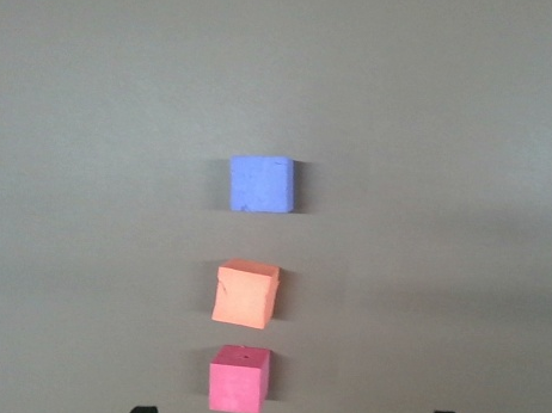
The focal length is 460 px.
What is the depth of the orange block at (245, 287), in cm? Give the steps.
Actual span: about 7.5 cm
Edges: (239, 323), (251, 261)
Span in the image = sqrt((251 - 239)^2 + (323 - 261)^2) = 63 px
Depth = focal length * actual span / span in the image = 460 * 7.5 / 63 = 54.8 cm
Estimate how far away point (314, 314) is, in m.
0.580
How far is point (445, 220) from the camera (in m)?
0.551
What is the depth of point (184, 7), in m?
0.522
